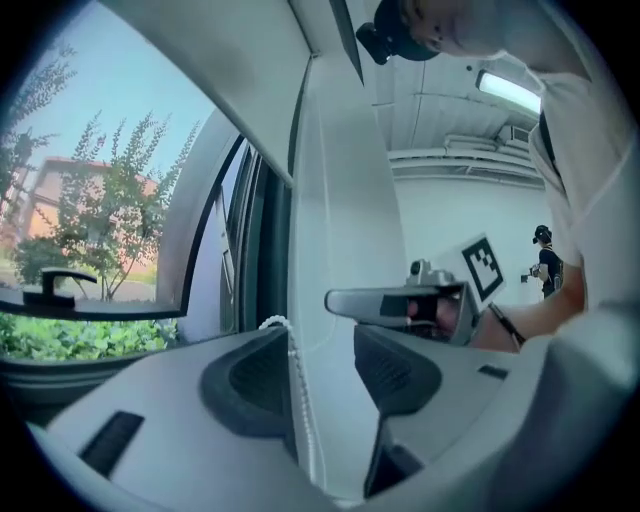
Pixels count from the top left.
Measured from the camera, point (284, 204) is 314mm away.
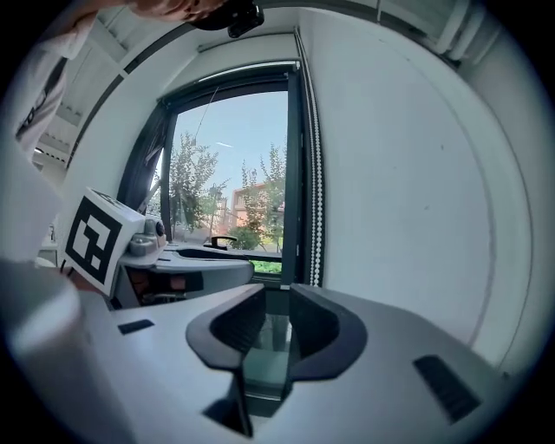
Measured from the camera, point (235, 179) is 523mm away.
